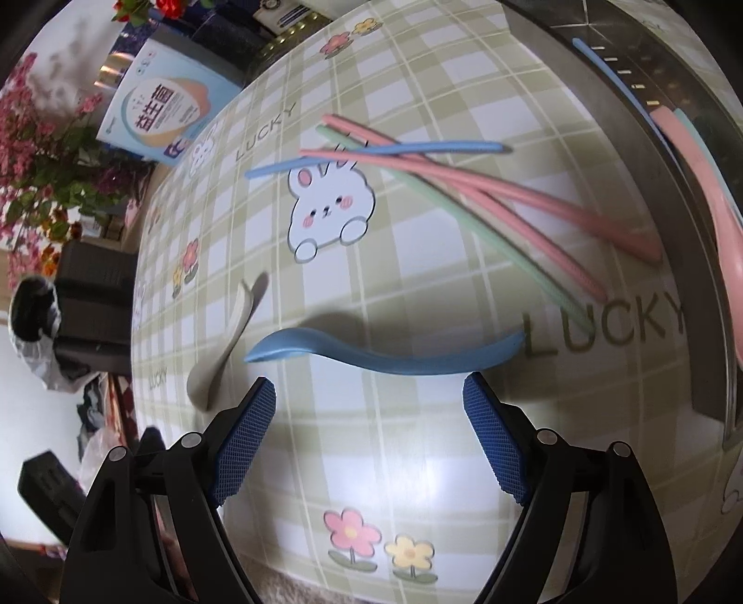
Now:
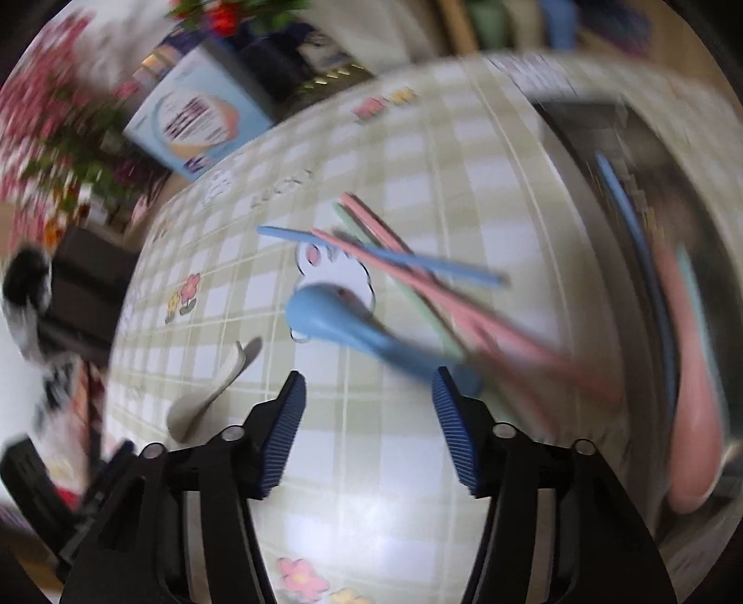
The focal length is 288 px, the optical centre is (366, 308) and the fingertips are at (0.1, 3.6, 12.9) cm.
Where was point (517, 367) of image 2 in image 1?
[542, 232]
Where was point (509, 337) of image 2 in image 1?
[525, 201]
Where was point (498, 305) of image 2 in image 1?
[505, 174]
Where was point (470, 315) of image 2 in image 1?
[478, 186]
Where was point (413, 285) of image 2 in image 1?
[411, 171]
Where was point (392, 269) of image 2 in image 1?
[386, 161]
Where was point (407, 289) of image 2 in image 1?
[405, 175]
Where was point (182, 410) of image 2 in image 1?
[199, 377]
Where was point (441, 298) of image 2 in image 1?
[442, 175]
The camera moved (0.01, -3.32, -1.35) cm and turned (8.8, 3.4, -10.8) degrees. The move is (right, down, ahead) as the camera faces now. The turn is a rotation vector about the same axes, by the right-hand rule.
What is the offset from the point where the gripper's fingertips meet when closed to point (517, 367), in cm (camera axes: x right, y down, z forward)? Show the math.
In image 1: (542, 232)
Lens distortion: too large to triangulate
Depth ≈ 13.1 cm
Right of the camera ≈ 7.7 cm
Down from the camera ≈ 3.0 cm
From the fingertips = (right, down, depth) − fingertips = (7.7, 3.0, 13.1) − (0.1, 3.6, 12.9) = (7.6, -0.6, 0.2) cm
Between the fingers? no
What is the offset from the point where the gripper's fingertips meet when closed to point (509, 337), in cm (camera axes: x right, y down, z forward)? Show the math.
In image 1: (525, 201)
Lens distortion: too large to triangulate
Depth ≈ 13.4 cm
Right of the camera ≈ 7.3 cm
Down from the camera ≈ 1.5 cm
From the fingertips = (right, down, depth) − fingertips = (7.3, 1.5, 13.4) − (0.1, 3.6, 12.9) = (7.2, -2.1, 0.5) cm
Between the fingers? no
